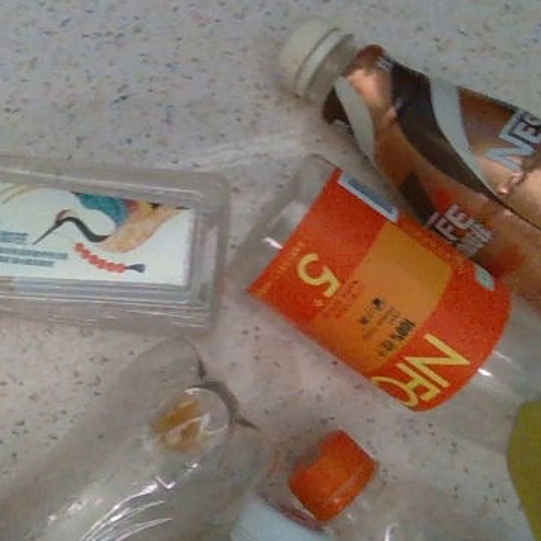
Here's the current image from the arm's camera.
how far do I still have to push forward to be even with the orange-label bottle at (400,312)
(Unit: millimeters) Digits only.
90
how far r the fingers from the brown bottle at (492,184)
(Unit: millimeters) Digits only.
157
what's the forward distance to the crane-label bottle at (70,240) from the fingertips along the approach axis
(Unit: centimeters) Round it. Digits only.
10
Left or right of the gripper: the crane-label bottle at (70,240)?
left
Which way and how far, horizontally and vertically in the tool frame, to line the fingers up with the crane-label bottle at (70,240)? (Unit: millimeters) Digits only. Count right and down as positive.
-46, 20
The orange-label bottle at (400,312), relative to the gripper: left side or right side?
right
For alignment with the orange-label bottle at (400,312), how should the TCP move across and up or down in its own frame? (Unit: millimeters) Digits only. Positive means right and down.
61, 42
